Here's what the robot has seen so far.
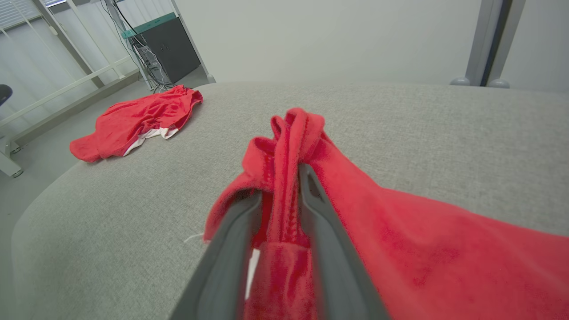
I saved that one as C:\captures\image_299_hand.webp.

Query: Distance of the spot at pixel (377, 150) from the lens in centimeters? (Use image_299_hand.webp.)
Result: 20.1
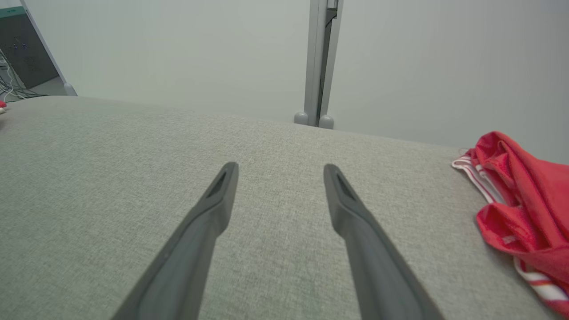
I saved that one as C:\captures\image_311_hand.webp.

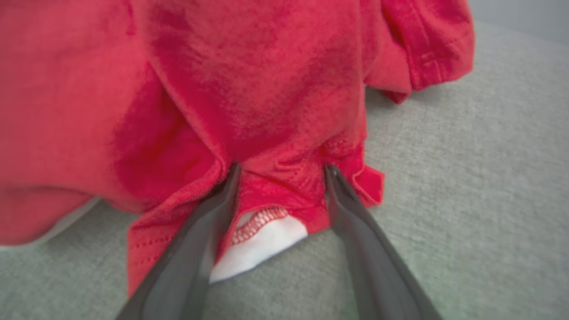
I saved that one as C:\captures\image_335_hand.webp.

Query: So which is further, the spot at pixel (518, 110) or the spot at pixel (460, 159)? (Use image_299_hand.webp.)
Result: spot at pixel (518, 110)
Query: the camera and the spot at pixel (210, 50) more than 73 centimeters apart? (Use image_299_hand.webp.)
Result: yes
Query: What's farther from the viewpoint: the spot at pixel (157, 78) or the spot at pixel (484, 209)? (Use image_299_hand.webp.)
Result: spot at pixel (157, 78)
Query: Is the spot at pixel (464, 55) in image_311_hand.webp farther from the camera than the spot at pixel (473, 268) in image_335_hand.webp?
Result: yes
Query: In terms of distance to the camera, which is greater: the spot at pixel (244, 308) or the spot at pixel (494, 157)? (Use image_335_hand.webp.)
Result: spot at pixel (494, 157)
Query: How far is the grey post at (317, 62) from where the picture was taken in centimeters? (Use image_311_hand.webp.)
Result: 51.5
